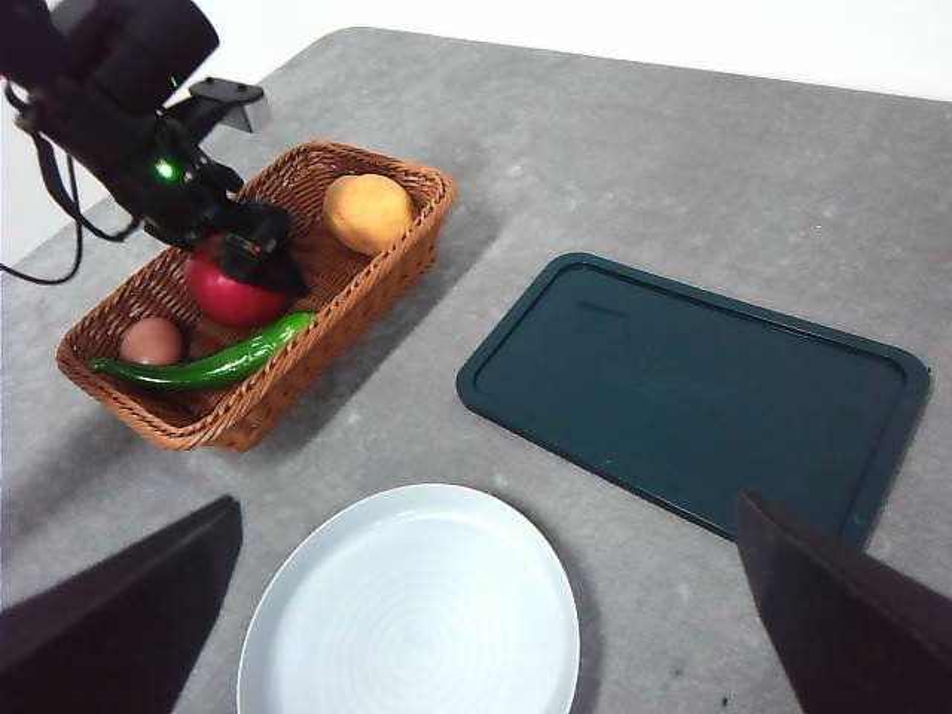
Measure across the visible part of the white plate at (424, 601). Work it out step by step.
Actual size ≈ 17.8 cm
Opposite edges: (262, 599), (571, 599)
Apparent size = 571 - 262 = 309 px
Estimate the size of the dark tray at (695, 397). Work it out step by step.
Actual size ≈ 26.6 cm
Opposite edges: (484, 342), (895, 468)
Apparent size = √((895 - 484)² + (468 - 342)²) = 430 px
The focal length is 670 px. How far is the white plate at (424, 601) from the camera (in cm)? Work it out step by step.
Distance = focal length × actual size / apparent size = 670 × 17.8 / 309 = 38.6 cm
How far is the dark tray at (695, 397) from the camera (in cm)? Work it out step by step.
Distance = focal length × actual size / apparent size = 670 × 26.6 / 430 = 41.4 cm
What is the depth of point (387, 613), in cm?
38.1
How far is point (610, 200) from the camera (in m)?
0.572
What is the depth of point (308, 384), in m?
0.503
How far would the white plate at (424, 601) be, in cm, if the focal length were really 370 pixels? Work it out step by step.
Distance = focal length × actual size / apparent size = 370 × 17.8 / 309 = 21.3 cm
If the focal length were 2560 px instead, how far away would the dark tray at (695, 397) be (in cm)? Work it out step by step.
Distance = focal length × actual size / apparent size = 2560 × 26.6 / 430 = 158.4 cm
